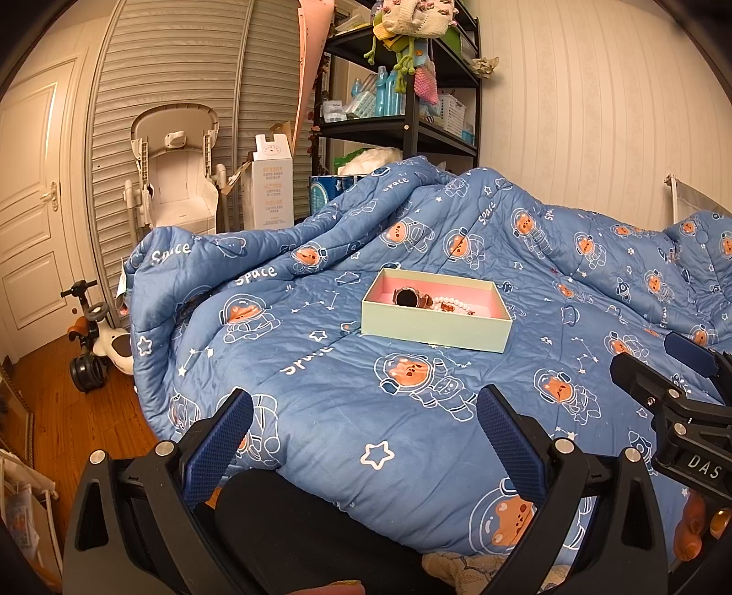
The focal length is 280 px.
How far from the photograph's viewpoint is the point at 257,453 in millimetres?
234

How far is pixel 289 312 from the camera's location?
15.74 inches

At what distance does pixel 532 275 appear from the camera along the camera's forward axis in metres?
0.577

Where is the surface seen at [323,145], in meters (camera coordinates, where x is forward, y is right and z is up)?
(1.811, -0.312, 1.200)

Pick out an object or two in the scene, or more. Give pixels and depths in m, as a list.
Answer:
- quilt (320, 403): 0.247 m

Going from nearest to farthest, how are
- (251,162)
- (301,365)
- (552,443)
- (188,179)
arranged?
(552,443)
(301,365)
(251,162)
(188,179)

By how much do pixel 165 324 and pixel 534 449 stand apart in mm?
441

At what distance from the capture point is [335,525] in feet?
0.594

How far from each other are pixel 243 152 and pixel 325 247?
1300 mm

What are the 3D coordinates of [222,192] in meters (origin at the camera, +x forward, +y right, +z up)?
(1.189, -0.717, 0.580)

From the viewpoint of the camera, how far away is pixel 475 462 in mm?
192

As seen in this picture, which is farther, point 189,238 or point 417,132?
point 417,132

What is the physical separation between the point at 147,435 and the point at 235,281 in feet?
2.770

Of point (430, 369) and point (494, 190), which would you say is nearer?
point (430, 369)

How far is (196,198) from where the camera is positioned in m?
1.158

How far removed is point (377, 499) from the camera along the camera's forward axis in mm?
181

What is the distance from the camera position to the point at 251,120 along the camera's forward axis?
1306 mm

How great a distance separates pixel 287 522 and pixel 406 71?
41.01 inches
